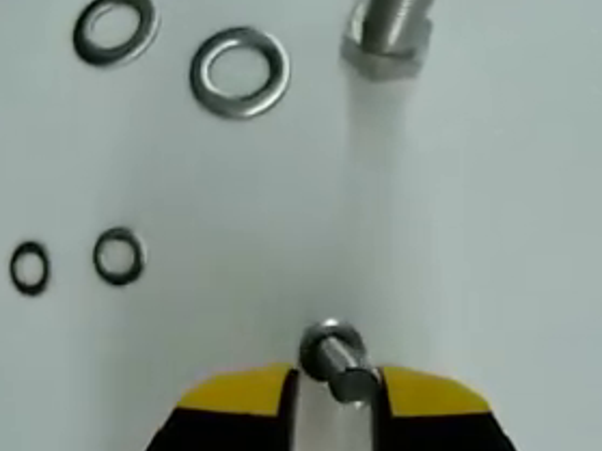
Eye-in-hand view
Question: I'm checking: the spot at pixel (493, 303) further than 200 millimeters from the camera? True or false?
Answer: false

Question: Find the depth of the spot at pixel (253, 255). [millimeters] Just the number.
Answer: 142

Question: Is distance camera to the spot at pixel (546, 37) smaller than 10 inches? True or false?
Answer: true

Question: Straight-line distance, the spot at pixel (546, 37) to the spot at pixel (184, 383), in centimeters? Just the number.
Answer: 18.9

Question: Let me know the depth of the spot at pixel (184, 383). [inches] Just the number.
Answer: 5.3

